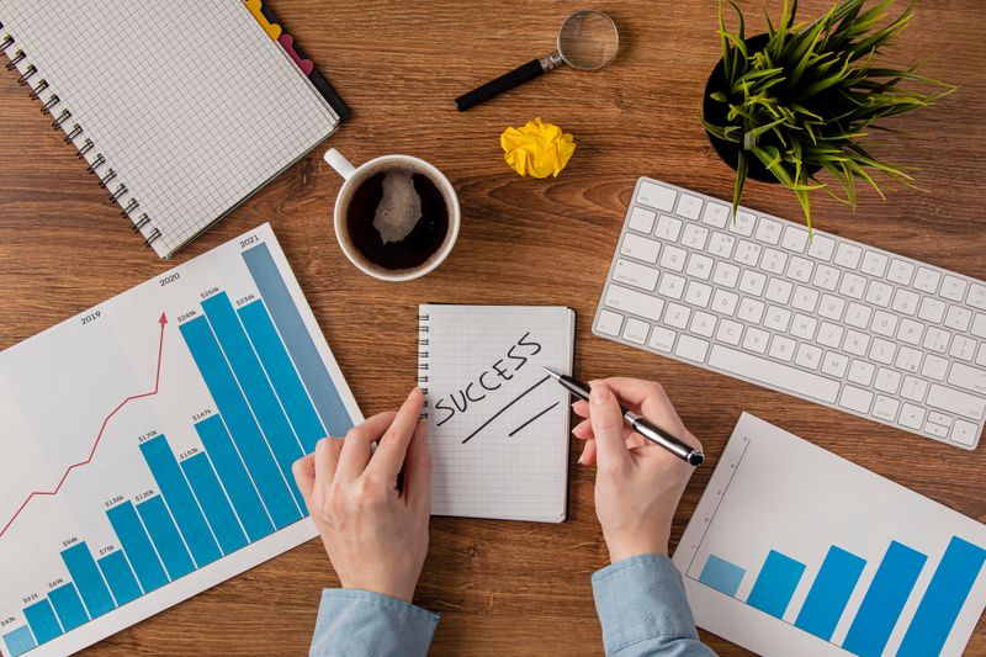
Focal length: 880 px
the small notepad distance to camera: 63.7 centimetres
the surface at (356, 90) range from camera: 63.7 centimetres
the white coffee cup camera range: 59.4 centimetres
